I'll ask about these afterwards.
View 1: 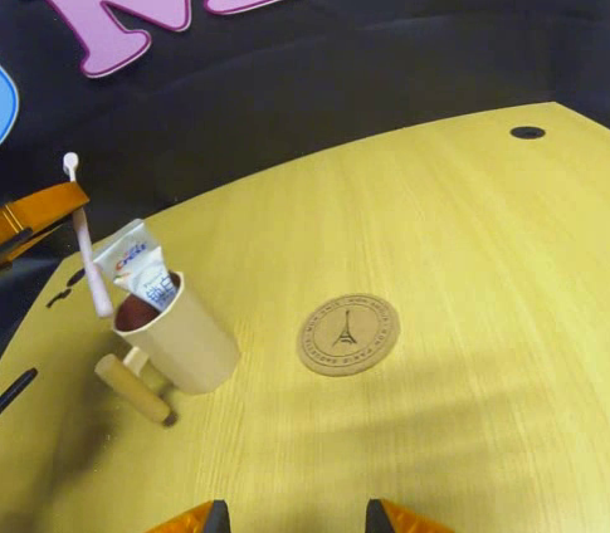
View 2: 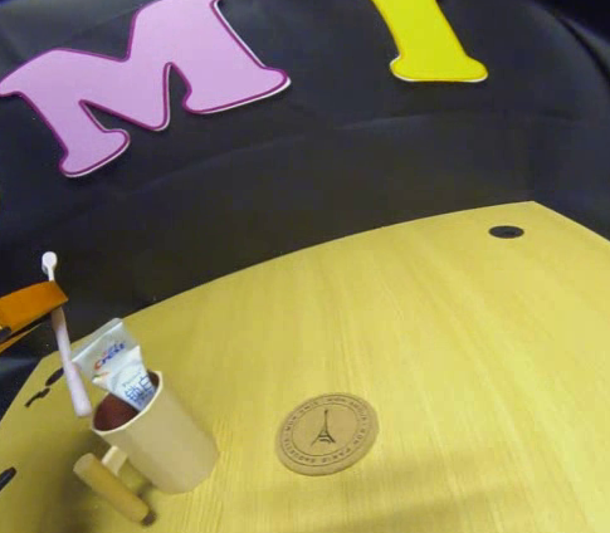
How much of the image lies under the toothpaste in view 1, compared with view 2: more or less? more
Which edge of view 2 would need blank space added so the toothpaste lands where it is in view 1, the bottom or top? bottom
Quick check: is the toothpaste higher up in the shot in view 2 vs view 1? no
